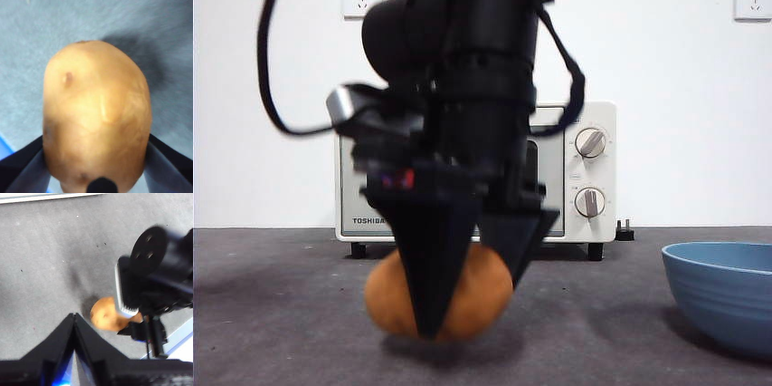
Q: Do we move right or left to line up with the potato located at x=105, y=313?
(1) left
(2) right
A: (2)
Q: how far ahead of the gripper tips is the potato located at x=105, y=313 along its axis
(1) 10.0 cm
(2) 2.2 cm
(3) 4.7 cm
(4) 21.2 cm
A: (4)
